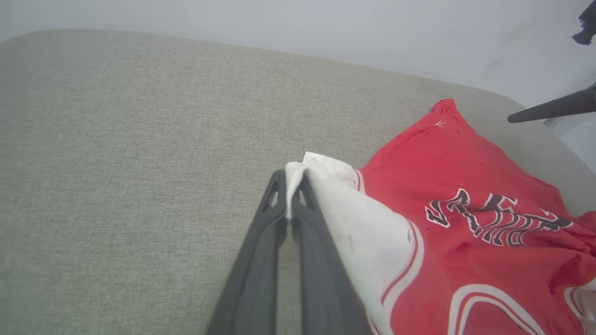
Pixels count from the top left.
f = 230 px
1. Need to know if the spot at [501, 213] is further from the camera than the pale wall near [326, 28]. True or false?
false
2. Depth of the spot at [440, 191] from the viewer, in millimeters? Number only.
246
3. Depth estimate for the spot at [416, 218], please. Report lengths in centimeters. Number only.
22.8
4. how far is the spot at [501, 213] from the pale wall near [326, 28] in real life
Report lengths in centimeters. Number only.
50.8
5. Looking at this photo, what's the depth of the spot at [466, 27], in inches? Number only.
22.6
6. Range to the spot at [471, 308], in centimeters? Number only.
19.2
